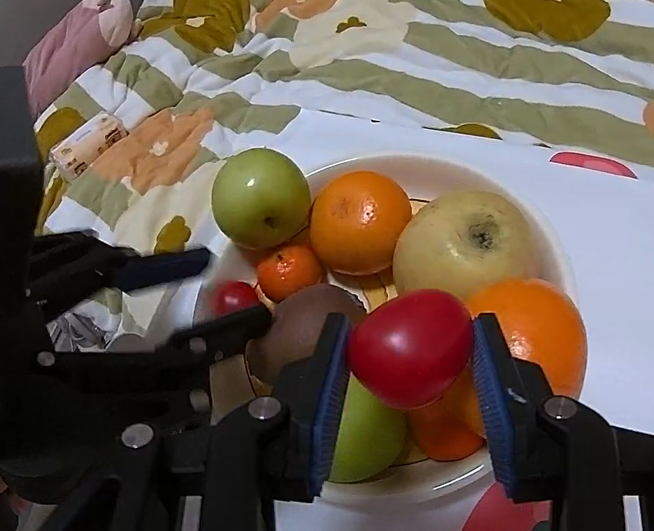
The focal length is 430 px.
Camera distance of pixel x=191, y=207 in m?
Answer:
0.630
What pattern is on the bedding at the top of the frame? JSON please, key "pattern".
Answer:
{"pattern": "green and white stripes with large flowers"}
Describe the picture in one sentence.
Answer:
A black gripper holds a shiny red tomato-like item over a plate of assorted fruit on a white surface, with a striped floral quilt behind it.
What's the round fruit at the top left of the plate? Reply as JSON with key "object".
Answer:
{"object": "green apple"}
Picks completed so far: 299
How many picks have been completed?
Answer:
299 picks have been completed so far.
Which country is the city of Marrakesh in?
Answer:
Morocco
